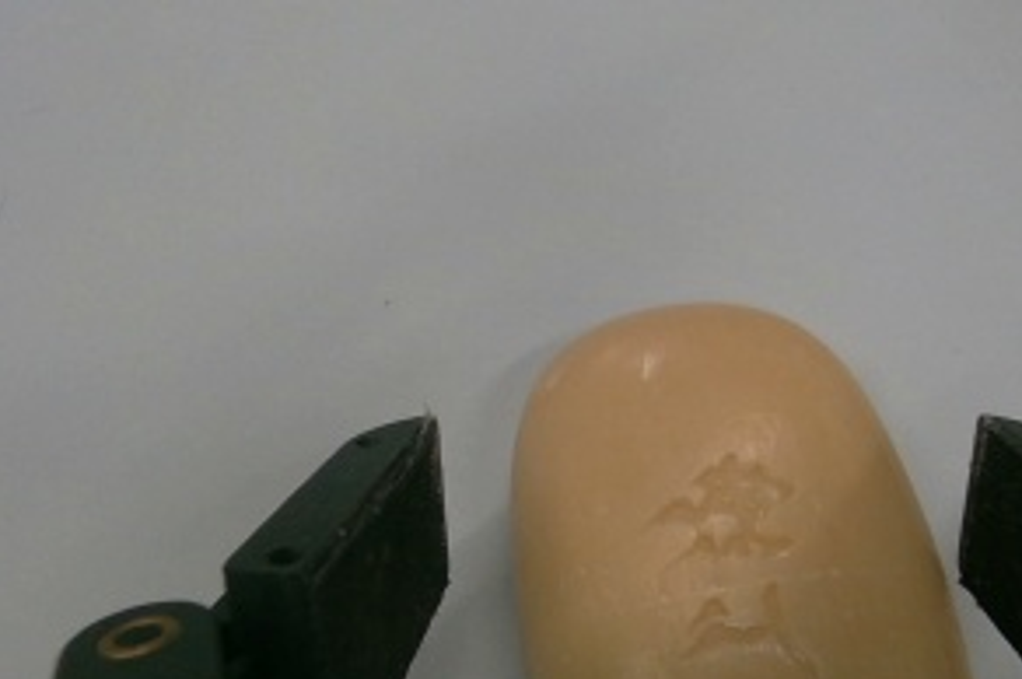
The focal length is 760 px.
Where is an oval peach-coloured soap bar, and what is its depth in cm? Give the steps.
Location: (743, 642)
Opposite edges: (521, 610), (935, 558)
Size in the image = √((935 - 521)² + (610 - 558)²) = 417 px
Physical size ≈ 5.6 cm
Depth = focal length · physical size / size in the image = 760 · 5.6 / 417 = 10.2 cm
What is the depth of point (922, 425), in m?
0.134
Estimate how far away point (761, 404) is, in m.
0.109
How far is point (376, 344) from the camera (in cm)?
13.9
